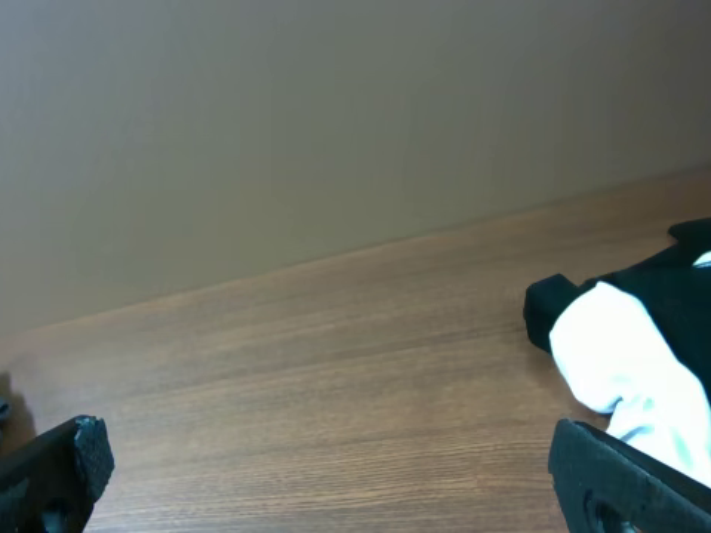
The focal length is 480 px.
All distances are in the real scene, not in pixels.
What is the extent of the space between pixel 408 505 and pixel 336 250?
394 mm

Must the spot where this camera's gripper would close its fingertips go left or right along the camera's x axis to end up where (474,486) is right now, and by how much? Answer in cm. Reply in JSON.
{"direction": "right", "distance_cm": 7.6}

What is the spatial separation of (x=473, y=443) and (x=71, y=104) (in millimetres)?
580

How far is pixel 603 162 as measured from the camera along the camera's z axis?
56.3 centimetres

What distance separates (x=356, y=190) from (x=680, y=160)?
36.9 cm

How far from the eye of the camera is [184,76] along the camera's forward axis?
0.539 metres

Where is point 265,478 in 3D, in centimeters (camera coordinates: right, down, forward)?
(-6.4, 15.1, 33.7)

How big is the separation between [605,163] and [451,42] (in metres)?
0.227

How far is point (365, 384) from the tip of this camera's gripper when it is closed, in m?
0.312

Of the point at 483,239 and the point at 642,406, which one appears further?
the point at 483,239

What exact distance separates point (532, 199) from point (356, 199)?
213mm

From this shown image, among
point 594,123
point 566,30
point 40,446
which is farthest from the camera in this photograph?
point 594,123

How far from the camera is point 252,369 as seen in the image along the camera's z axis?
1.532ft

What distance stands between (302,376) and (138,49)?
40.9 cm

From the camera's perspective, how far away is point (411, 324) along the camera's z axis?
1.495ft

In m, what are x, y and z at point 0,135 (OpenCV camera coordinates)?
(-0.456, -0.168, 0.588)

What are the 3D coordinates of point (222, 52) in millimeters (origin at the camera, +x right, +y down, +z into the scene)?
(-148, -238, 525)

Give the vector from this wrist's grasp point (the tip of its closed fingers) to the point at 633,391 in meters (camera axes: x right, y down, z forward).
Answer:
(0.165, 0.038, 0.189)

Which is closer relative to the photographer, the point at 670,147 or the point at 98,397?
the point at 98,397

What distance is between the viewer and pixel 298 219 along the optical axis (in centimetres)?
62.5

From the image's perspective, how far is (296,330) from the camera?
0.506 meters

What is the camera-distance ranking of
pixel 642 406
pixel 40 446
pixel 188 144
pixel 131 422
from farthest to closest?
1. pixel 188 144
2. pixel 131 422
3. pixel 642 406
4. pixel 40 446

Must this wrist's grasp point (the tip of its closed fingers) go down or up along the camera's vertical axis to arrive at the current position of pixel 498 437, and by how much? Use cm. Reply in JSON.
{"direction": "down", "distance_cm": 7.6}

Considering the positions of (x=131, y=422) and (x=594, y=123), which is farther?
(x=594, y=123)

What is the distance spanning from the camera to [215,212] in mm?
626

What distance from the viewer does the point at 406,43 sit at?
0.511 meters

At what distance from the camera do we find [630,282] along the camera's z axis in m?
0.385
